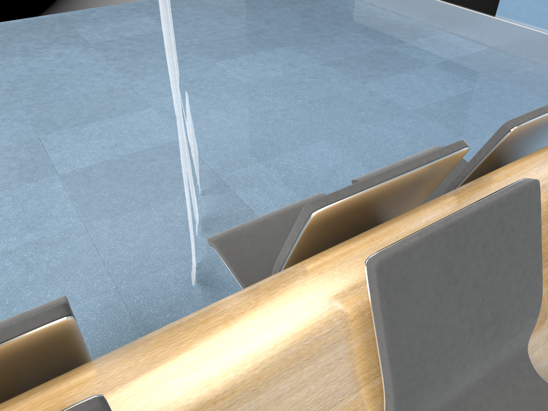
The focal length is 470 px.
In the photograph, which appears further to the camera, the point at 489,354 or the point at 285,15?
the point at 285,15

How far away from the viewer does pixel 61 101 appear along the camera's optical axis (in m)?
3.32

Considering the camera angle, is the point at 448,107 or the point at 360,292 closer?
the point at 360,292

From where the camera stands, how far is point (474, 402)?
1146 millimetres

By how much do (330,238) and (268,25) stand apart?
156 inches

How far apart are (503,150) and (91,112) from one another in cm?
267

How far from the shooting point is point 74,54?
158 inches

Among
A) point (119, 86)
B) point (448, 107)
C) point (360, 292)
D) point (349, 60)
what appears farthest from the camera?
point (349, 60)

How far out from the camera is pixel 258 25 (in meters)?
4.65

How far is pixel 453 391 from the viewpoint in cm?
108

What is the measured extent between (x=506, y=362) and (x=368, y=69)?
3.01 metres

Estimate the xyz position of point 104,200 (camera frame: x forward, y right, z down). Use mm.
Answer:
(2434, -869, -23)

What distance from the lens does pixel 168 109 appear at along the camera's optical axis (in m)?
3.23

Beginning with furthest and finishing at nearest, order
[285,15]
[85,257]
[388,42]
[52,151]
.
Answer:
[285,15] > [388,42] > [52,151] > [85,257]

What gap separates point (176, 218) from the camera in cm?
233

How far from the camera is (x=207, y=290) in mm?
1964

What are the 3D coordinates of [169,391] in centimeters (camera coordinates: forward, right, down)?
(77, -17, 30)

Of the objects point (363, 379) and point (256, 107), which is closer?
point (363, 379)

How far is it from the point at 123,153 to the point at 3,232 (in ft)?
2.65

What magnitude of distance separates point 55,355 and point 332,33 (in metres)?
4.20

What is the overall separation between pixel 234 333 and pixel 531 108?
3.19m

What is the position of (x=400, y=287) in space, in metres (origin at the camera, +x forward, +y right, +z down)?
(0.88, 0.23, 0.15)

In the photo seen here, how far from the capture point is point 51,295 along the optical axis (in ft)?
6.36
